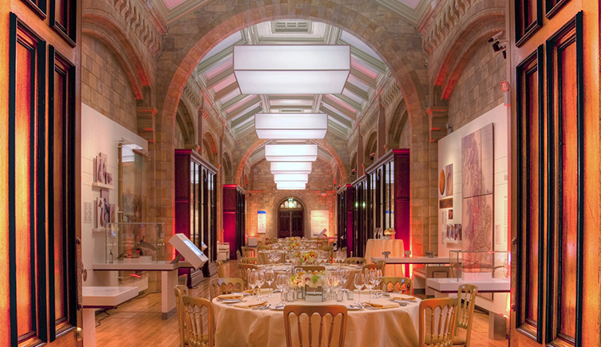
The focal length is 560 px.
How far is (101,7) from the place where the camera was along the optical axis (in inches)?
352

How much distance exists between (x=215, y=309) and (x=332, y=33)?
11.3m

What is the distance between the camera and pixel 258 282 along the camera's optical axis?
5.30m

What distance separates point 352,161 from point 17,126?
2334 centimetres

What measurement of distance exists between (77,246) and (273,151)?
14610 millimetres

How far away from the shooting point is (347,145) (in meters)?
26.1

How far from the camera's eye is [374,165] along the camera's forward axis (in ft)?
52.1

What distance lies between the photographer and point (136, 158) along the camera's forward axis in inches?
442

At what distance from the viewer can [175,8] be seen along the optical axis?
12.2 meters

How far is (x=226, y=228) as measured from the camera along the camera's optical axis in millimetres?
23609

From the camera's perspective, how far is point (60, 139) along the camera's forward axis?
2838 millimetres

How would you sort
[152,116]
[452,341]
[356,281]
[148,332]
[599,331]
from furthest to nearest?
1. [152,116]
2. [148,332]
3. [356,281]
4. [452,341]
5. [599,331]

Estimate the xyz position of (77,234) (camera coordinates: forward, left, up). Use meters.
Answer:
(3.01, 1.20, -0.33)

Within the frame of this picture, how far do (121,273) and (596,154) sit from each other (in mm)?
7679

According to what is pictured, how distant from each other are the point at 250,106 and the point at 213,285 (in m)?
16.8

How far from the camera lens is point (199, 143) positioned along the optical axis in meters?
16.9

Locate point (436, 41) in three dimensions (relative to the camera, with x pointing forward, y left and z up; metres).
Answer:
(11.47, -2.81, 2.73)

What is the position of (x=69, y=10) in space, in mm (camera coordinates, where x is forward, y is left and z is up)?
(3010, 1245, 879)

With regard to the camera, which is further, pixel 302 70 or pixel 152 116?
pixel 152 116

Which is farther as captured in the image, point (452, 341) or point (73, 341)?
point (452, 341)

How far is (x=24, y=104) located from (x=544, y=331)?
8.62 ft

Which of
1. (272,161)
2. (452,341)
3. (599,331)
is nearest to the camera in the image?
(599,331)

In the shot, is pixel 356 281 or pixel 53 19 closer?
pixel 53 19
